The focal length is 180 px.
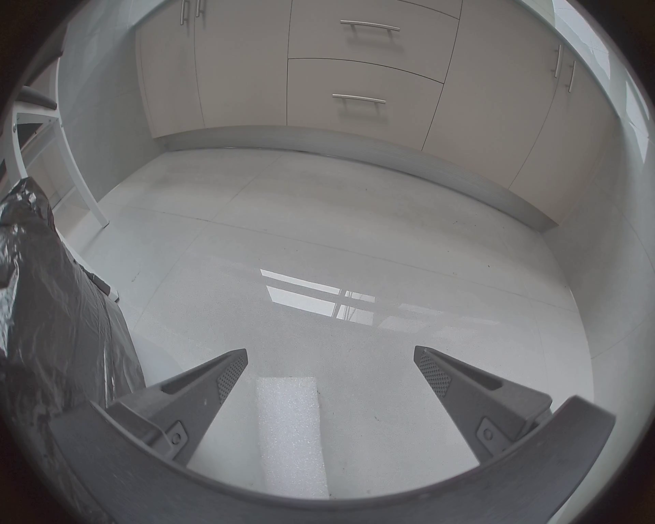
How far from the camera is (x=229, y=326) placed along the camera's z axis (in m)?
0.215

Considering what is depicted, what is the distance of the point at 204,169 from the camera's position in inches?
19.70

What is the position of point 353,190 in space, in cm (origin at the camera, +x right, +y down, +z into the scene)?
(7.1, -19.5, 45.9)

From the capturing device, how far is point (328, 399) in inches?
6.92

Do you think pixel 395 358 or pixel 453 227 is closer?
pixel 395 358

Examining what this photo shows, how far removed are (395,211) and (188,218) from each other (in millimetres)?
508

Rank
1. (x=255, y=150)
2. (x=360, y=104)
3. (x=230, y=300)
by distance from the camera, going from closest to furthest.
(x=230, y=300) → (x=360, y=104) → (x=255, y=150)

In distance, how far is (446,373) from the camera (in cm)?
6.1

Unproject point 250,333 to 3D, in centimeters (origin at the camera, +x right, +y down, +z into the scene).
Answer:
(-10.2, 9.5, 21.4)

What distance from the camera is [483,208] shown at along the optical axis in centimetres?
54.0

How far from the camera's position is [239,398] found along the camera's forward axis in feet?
0.534

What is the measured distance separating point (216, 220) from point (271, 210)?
12.7 centimetres

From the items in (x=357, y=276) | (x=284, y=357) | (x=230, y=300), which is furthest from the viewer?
(x=357, y=276)

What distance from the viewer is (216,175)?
474 millimetres

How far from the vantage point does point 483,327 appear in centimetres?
24.4

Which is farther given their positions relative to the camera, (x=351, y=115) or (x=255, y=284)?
(x=351, y=115)

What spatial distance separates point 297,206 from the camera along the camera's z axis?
392 mm

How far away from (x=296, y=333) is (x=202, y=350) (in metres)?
0.133

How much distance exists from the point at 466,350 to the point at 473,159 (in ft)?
1.875

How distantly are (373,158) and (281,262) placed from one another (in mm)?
534

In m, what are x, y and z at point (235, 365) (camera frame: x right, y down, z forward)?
(-0.047, 0.054, 0.077)

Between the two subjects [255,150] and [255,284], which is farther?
[255,150]

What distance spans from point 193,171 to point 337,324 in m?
0.697
